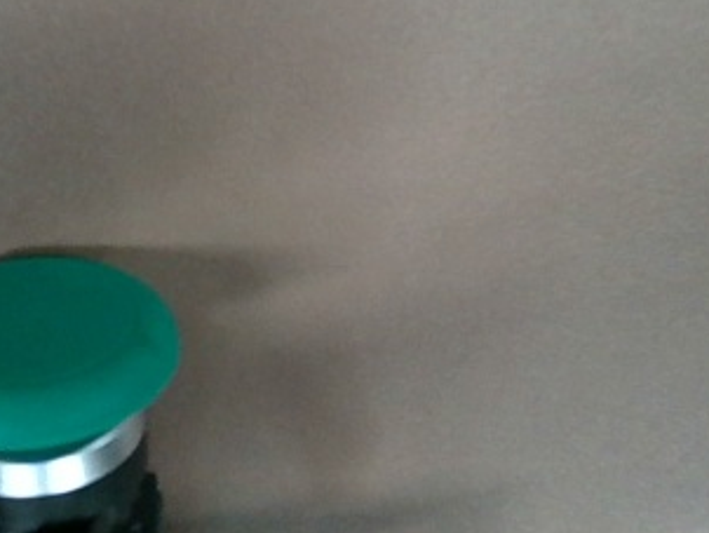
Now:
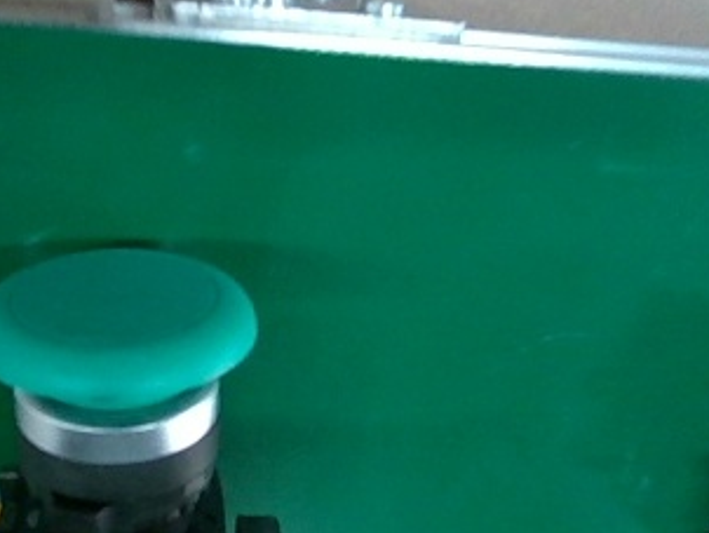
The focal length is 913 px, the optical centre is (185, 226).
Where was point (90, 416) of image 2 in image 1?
moved
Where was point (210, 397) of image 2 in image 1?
moved
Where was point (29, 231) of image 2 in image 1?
moved
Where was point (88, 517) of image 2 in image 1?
moved
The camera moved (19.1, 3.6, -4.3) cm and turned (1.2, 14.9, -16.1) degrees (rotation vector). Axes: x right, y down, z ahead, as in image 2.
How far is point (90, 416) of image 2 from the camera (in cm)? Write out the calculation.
Same point in image 1: it moved, so can't triangulate
Depth ≈ 12.5 cm
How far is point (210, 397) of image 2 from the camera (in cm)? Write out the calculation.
Same point in image 1: it moved, so can't triangulate
Depth ≈ 13.0 cm
